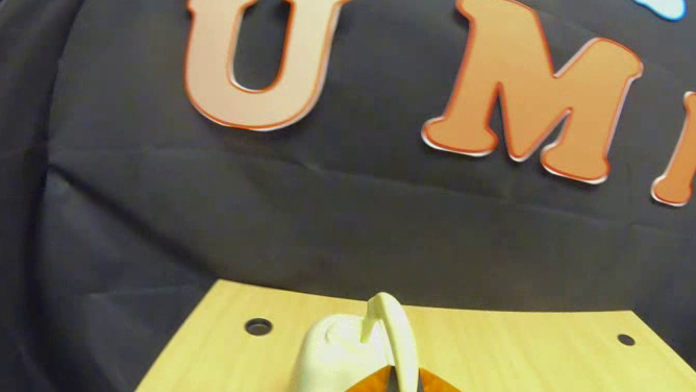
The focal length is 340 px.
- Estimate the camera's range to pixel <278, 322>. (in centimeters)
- That's 64.8 centimeters.
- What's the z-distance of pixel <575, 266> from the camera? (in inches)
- Looks like 24.1 inches.
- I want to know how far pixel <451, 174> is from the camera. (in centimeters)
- Close to 56.4 centimeters.
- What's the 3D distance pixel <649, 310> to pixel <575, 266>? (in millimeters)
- Estimated: 442 millimeters.
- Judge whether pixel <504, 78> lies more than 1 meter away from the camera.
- no
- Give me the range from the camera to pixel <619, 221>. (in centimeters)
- Approximately 54.7 centimeters.
